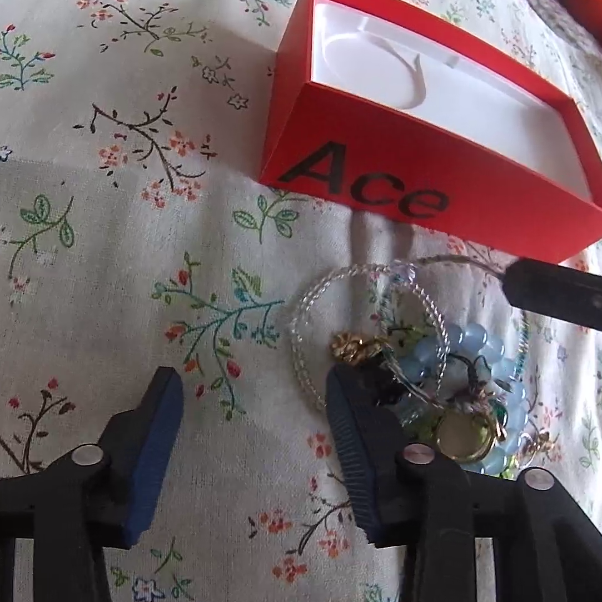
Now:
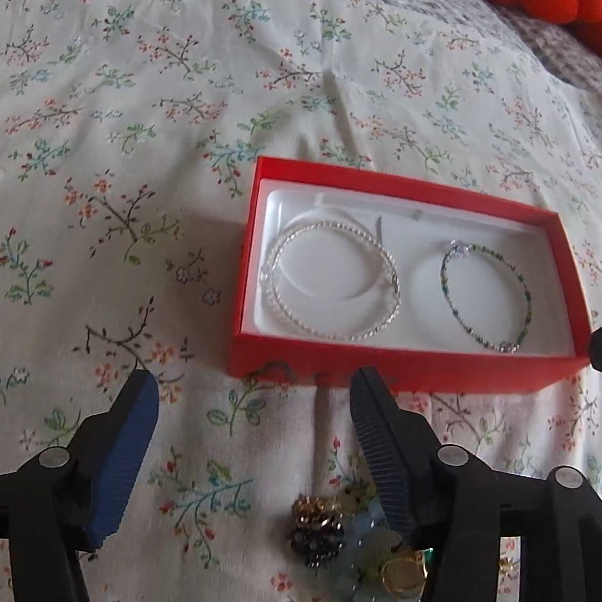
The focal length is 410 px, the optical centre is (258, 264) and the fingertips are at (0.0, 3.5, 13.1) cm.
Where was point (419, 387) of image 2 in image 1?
[454, 232]
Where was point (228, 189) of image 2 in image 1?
[256, 18]
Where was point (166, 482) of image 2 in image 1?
[176, 297]
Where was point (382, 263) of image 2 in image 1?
[424, 90]
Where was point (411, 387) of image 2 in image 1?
[446, 228]
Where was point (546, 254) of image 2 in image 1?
[562, 131]
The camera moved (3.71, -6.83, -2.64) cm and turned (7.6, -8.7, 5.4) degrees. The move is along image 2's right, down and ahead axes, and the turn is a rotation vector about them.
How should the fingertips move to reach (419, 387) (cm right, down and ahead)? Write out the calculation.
Match in image 1: (454, 232)
Lens distortion: too large to triangulate
Depth by eye ≈ 18.8 cm
Right of the camera ≈ 8.1 cm
Down from the camera ≈ 6.2 cm
Offset = (right, down, depth) - fingertips = (8.1, 6.2, 18.8) - (0.0, 3.5, 13.1) = (8.1, 2.7, 5.7) cm
Between the fingers? no
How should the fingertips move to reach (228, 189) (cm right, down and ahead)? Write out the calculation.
Match in image 1: (256, 18)
Lens distortion: too large to triangulate
Depth by eye ≈ 24.7 cm
Right of the camera = (x - centre x) × depth / focal length = (228 - 258) × 24.7 / 410 = -1.8 cm
Down from the camera = (y - centre y) × depth / focal length = (189 - 264) × 24.7 / 410 = -4.5 cm
Offset = (right, down, depth) - fingertips = (-1.8, -4.5, 24.7) - (0.0, 3.5, 13.1) = (-1.8, -8.0, 11.6) cm
Between the fingers? no
